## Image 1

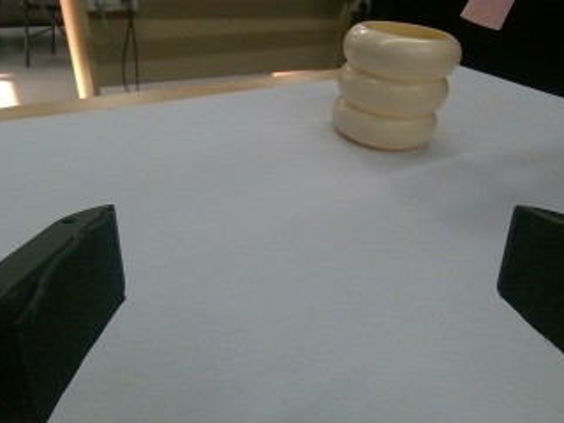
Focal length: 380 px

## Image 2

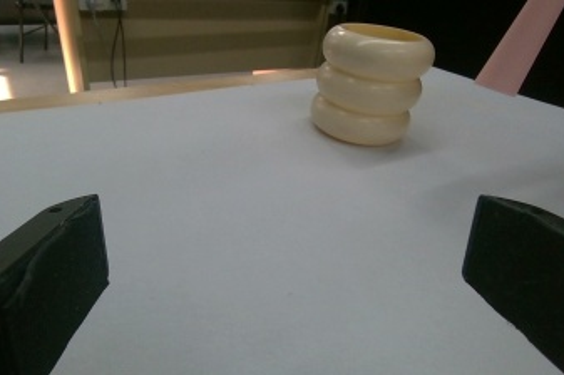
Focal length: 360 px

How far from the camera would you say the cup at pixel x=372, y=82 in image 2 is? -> Looking through the camera, the cup at pixel x=372, y=82 in image 2 is about 12.9 inches away.
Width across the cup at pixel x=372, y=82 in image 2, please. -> To fit around the cup at pixel x=372, y=82 in image 2, the fingers should spread 3.9 inches.
